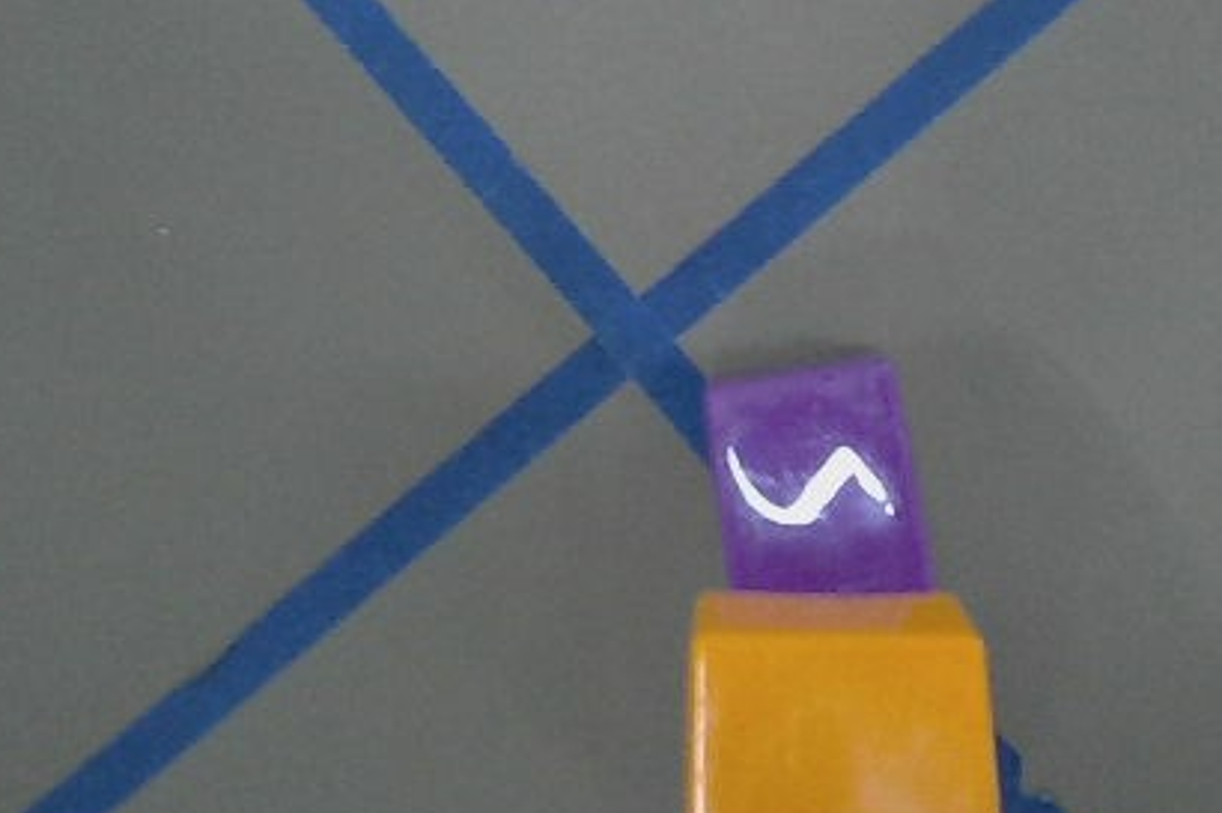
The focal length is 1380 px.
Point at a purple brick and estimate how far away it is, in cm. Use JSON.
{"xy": [815, 472], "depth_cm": 21.5}
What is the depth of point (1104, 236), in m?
0.24
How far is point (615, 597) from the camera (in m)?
0.24
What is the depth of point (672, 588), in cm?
24.1
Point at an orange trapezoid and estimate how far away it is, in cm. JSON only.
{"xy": [839, 772], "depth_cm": 15.1}
